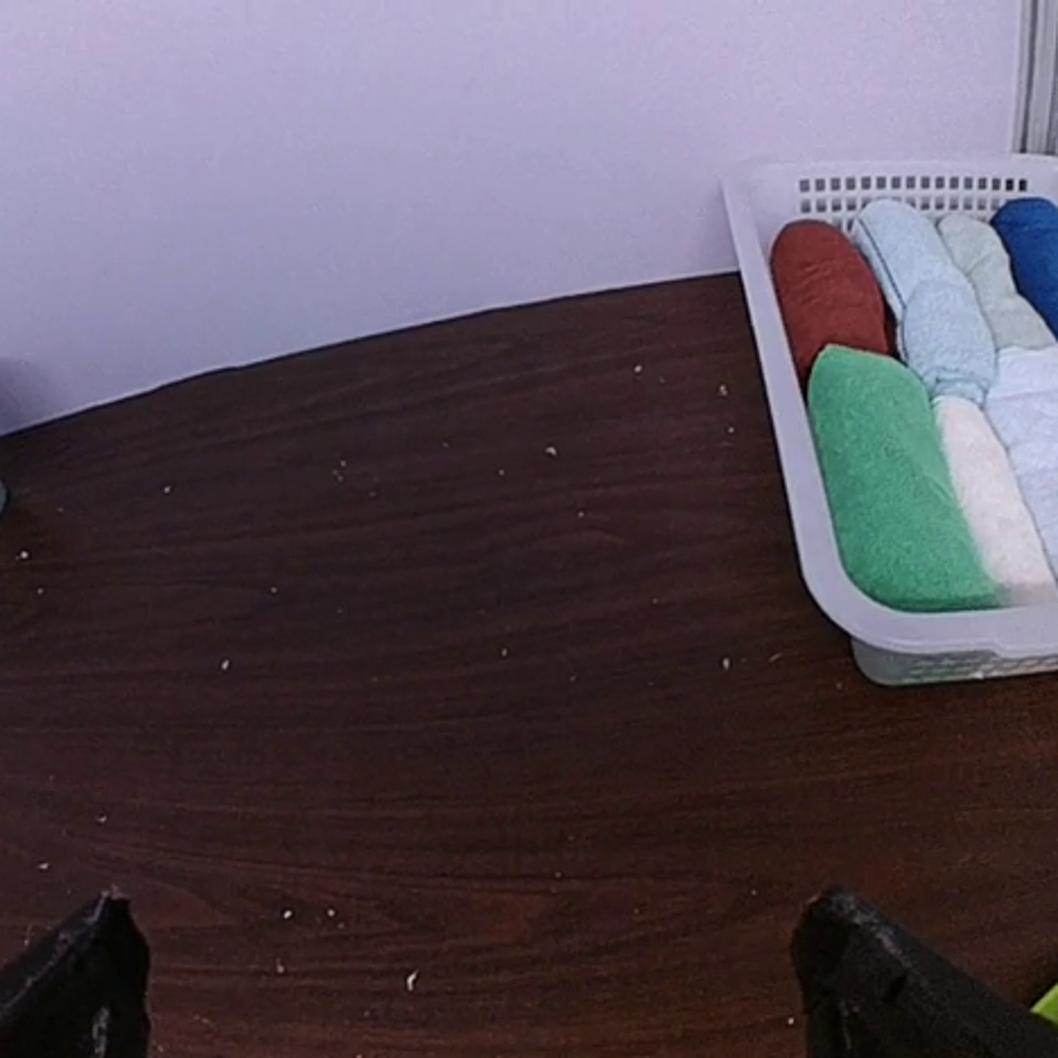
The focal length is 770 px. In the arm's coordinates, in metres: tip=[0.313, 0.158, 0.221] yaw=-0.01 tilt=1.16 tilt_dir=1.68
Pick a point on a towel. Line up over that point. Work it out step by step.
Towel: at (905, 543)
Going straight down, the gripper lands at: (625, 1038)
Error right in the image ≈ 0.136 m
Error up in the image ≈ 0.147 m
Image right, in the arm's axes = (cos(yaw), sin(yaw)) = (cos(-0.01), sin(-0.01)) = (1.000, -0.010)
Image up, in the arm's axes = (-sin(yaw), cos(yaw)) = (0.010, 1.000)
Move = error right × image right + error up × image up = 0.136 × (1.000, -0.010) + 0.147 × (0.010, 1.000) = (0.137, 0.146) m
Goal = tip + move = (0.313, 0.158) + (0.137, 0.146) = (0.450, 0.304) m
Length of the move = √(0.137² + 0.146²) = 0.200 m
Already lined up (within 0.02 m)? 0.200 ≥ 0.02, so no
